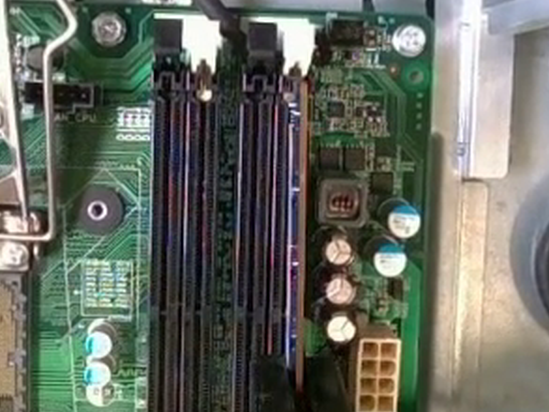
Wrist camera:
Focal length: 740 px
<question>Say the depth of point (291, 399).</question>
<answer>From the lens, point (291, 399) is about 14.6 cm away.</answer>
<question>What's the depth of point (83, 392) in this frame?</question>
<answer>The z-distance from the camera to point (83, 392) is 18.3 cm.</answer>
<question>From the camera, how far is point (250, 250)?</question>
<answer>Point (250, 250) lies at roughly 17.4 cm from the camera.</answer>
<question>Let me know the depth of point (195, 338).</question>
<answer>Along the camera's viewing axis, point (195, 338) is 17.8 cm out.</answer>
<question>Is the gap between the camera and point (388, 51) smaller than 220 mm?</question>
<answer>yes</answer>
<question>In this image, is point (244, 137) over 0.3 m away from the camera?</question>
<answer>no</answer>
